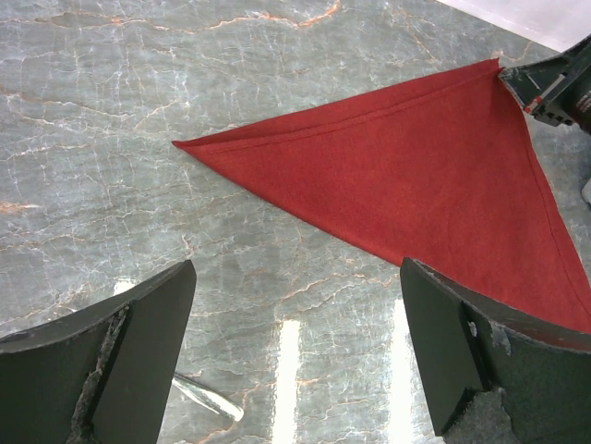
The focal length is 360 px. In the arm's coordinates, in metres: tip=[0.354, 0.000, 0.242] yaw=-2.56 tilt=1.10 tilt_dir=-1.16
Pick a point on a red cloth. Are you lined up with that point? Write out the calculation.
Red cloth: pixel (419, 168)
Spot straight below the gripper: (225, 283)
Error right in the image: about 0.238 m
Error up in the image: about 0.146 m
Image right, in the arm's axes = (cos(yaw), sin(yaw)) = (cos(-2.56), sin(-2.56)) = (-0.836, -0.549)
Image up, in the arm's axes = (-sin(yaw), cos(yaw)) = (0.549, -0.836)
Move = error right * image right + error up * image up = 0.238 * (-0.836, -0.549) + 0.146 * (0.549, -0.836) = (-0.119, -0.253) m
Target = tip + move = (0.354, 0.000) + (-0.119, -0.253) = (0.235, -0.253) m
Length of the move = sqrt((-0.119)^2 + (-0.253)^2) = 0.280 m
Lined up (within 0.02 m)? 0.280 >= 0.02, so no
